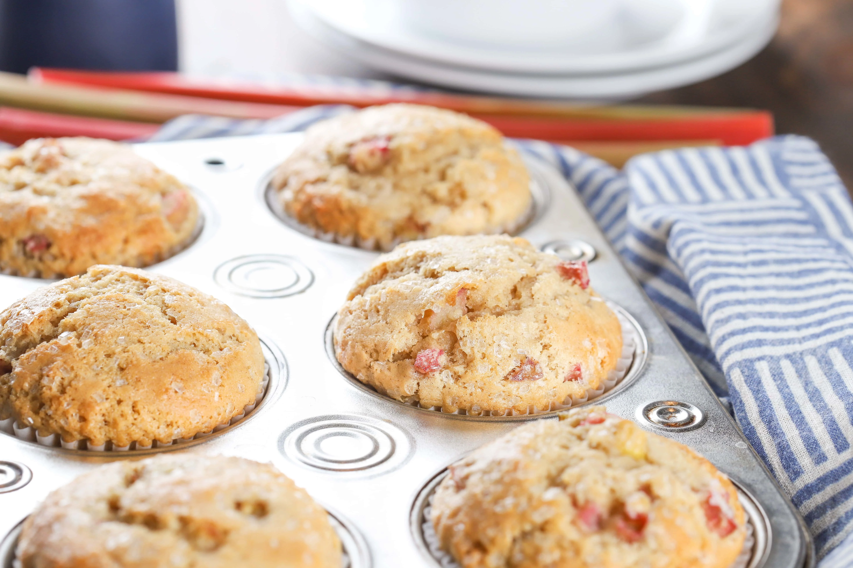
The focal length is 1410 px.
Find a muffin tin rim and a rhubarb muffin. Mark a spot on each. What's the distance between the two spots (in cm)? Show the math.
Muffin tin rim: pixel (600, 399), depth: about 32.4 cm
Rhubarb muffin: pixel (477, 327), depth: about 32.1 cm
Gap across the image: about 3.3 cm
Depth gap = 32.4 - 32.1 = 0.3 cm
Total distance = sqrt(gap across the image^2 + depth gap^2) = sqrt(3.3^2 + 0.3^2) = 3.3 cm
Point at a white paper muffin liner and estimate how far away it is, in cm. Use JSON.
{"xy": [372, 242], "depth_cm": 37.9}
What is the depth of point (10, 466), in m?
0.29
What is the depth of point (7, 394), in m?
0.30
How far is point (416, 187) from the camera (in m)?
0.38
